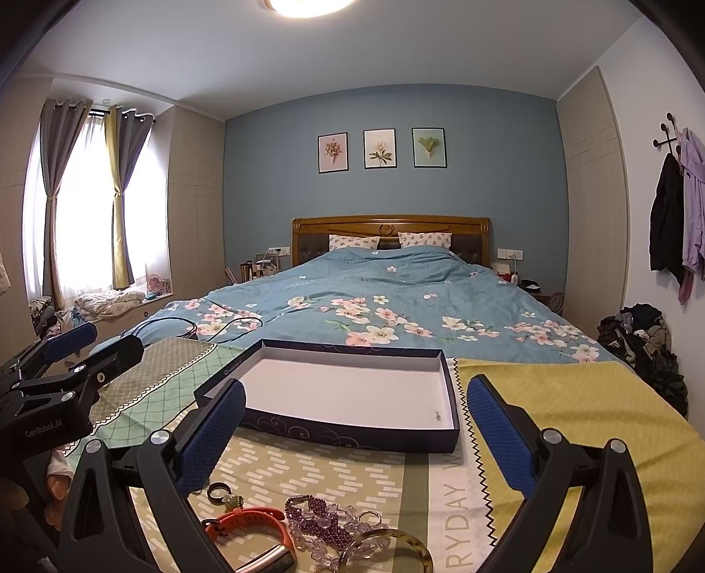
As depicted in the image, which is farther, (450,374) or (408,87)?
(408,87)

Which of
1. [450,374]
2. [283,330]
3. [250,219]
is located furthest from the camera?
[250,219]

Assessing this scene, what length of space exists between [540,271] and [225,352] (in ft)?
8.560

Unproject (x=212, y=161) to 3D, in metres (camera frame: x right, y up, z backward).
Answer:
(-1.557, 1.418, -2.553)

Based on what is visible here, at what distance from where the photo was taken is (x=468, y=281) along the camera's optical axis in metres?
1.564

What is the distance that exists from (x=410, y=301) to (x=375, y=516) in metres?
0.973

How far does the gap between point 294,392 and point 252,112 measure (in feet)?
10.734

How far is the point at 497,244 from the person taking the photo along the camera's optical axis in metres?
2.198

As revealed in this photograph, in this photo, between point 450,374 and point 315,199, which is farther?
point 315,199

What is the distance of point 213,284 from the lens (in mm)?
2743

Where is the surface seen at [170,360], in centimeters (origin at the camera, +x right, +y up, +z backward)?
(-33.7, -13.1, -41.0)

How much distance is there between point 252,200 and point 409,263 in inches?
73.06

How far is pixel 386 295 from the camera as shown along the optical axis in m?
1.109

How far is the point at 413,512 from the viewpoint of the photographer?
6.12 inches

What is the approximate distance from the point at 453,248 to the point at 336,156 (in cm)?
137.7

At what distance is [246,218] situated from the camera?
277.7 centimetres

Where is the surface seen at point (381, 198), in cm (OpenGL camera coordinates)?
(26.5, 79.8, -239.6)

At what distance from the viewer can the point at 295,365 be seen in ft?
1.368

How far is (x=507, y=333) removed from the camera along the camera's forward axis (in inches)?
29.11

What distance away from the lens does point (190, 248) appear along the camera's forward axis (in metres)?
2.396

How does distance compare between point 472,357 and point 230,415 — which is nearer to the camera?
point 230,415

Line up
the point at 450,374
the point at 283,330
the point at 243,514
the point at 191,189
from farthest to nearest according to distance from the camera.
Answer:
the point at 191,189 → the point at 283,330 → the point at 450,374 → the point at 243,514

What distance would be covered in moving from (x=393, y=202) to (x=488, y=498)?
2422mm
